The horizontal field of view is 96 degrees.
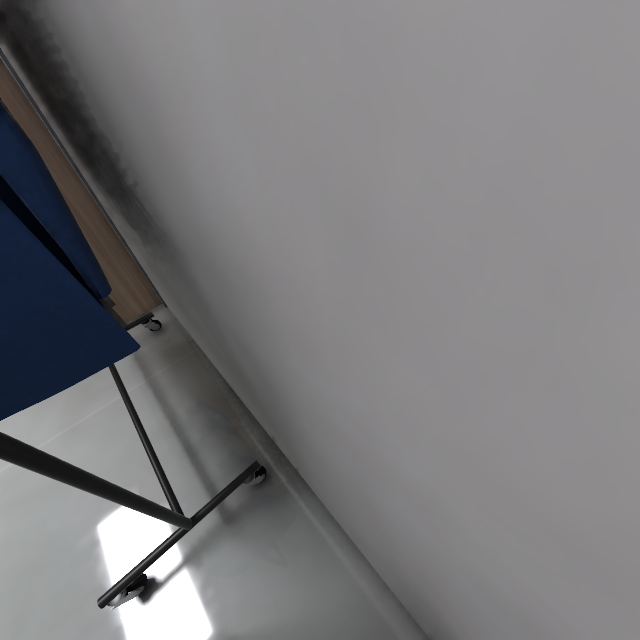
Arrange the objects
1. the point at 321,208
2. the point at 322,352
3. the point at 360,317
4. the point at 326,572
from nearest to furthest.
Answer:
the point at 321,208 < the point at 360,317 < the point at 322,352 < the point at 326,572

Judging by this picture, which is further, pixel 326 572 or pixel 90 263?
pixel 326 572

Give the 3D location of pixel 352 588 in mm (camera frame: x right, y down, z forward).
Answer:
(84, 693, 742)

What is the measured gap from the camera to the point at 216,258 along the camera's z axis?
29.1 cm

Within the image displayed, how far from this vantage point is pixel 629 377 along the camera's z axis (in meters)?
0.069

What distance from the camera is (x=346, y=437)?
284 millimetres

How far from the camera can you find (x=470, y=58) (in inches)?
2.35

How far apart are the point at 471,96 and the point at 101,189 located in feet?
3.458

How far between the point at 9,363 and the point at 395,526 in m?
0.580

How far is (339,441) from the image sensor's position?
31.4cm

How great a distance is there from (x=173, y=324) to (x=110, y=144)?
121.9cm

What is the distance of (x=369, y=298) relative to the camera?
131 mm

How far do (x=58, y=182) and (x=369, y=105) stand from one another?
1478 mm

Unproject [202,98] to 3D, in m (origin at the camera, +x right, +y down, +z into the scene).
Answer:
(-0.060, -0.113, 0.147)

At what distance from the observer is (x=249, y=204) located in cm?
17.1

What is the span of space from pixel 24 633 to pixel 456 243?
4.327 ft

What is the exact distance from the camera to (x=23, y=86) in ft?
2.917

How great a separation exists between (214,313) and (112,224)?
1.087m

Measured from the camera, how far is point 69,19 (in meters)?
0.237

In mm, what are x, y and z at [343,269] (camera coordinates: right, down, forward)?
(11, -24, 134)

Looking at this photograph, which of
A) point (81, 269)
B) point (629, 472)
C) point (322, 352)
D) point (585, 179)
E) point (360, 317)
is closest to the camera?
point (585, 179)

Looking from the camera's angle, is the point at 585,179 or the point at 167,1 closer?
the point at 585,179
